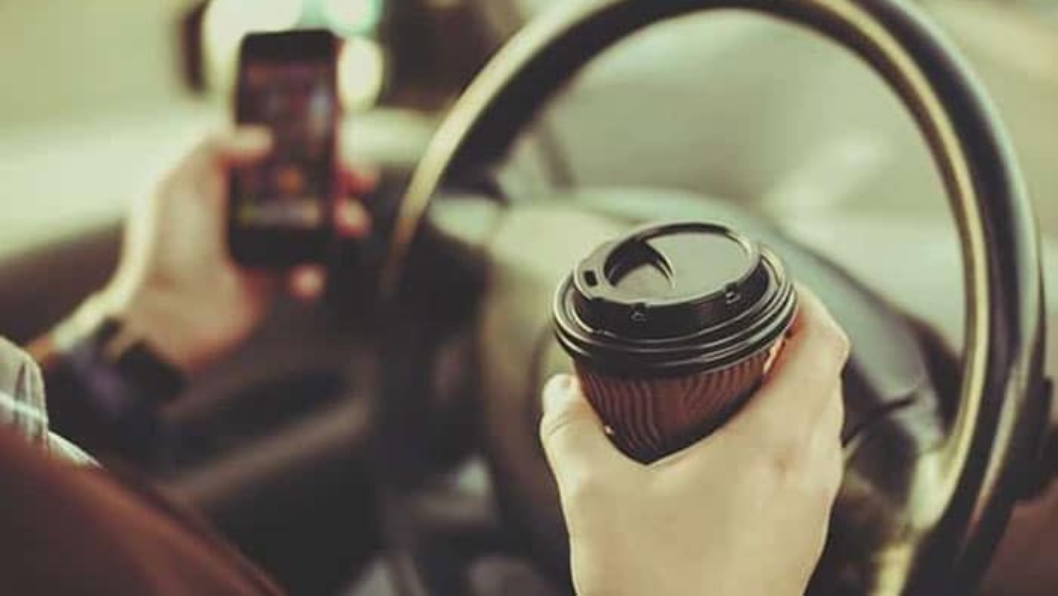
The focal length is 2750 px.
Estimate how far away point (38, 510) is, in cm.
89.1
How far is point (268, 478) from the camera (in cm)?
164.4
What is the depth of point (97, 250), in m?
1.647
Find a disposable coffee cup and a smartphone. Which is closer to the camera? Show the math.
Disposable coffee cup: at (671, 332), depth ~ 99.4 cm
Smartphone: at (298, 149), depth ~ 140.7 cm
Depths: 99.4 < 140.7
Answer: disposable coffee cup
